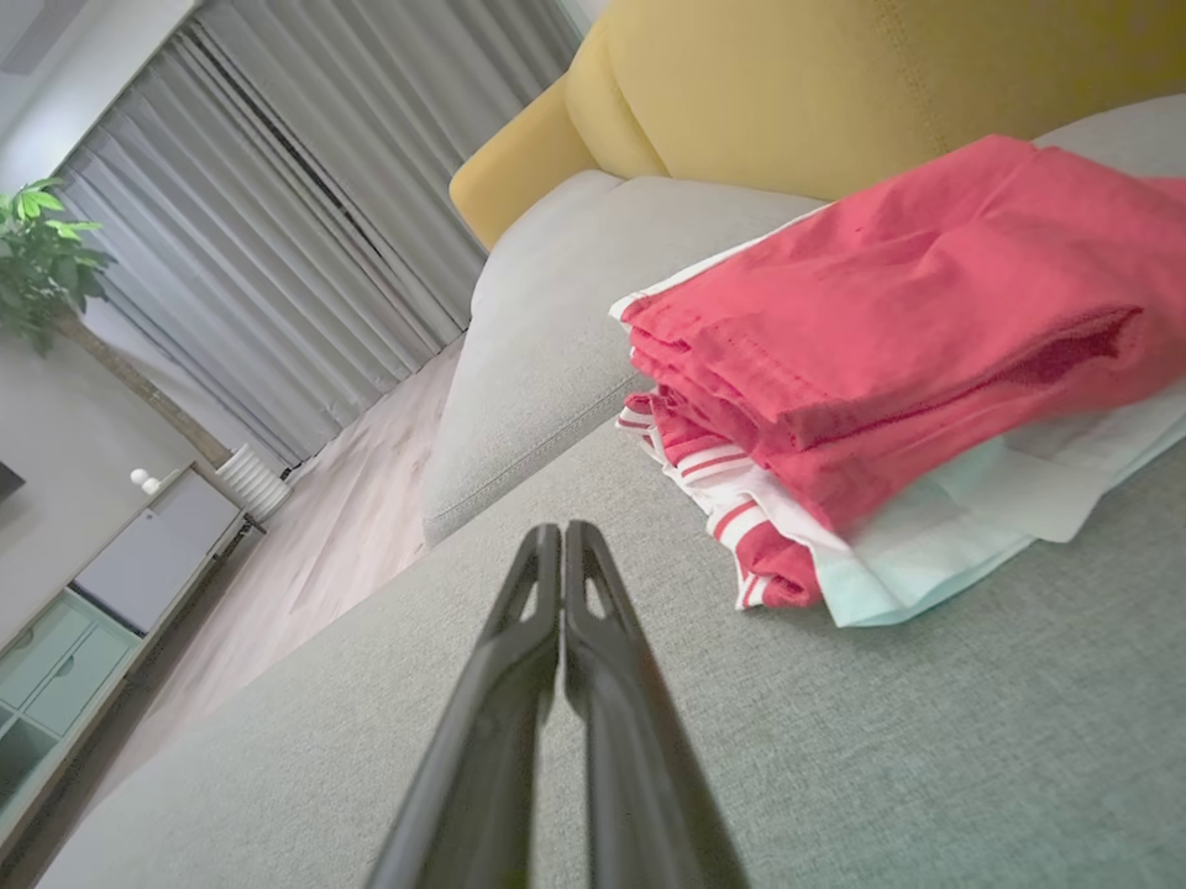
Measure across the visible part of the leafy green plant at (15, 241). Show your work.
Physical span ≈ 64.7 cm
Opposite edges: (0, 327), (25, 186)
Span in pixels = √((25 − 0)² + (327 − 186)²) = 143 px
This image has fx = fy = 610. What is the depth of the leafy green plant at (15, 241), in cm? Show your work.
Distance = focal length × physical span ÷ span in pixels = 610 × 64.7 ÷ 143 = 276.0 cm
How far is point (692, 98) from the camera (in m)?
0.897
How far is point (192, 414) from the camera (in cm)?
353.4
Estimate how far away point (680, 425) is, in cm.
28.3
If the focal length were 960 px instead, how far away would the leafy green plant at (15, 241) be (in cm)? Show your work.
Distance = focal length × physical span ÷ span in pixels = 960 × 64.7 ÷ 143 = 434.3 cm
